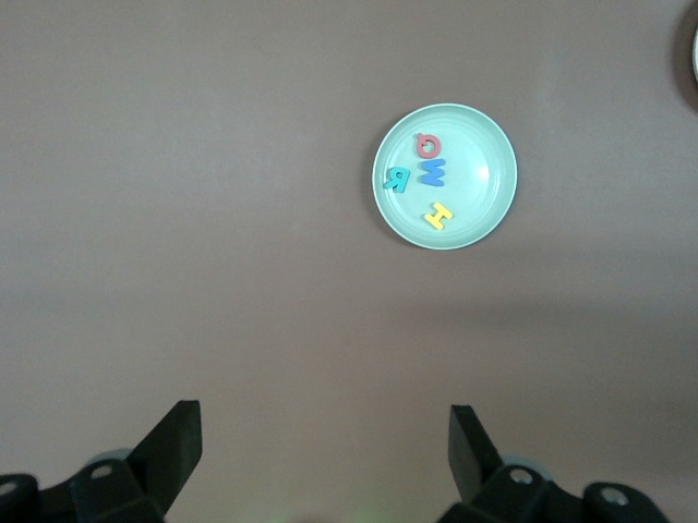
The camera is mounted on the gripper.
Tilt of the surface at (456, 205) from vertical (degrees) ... 87
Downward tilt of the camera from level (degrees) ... 81
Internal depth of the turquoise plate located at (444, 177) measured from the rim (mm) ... 19
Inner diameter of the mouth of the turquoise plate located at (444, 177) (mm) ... 188
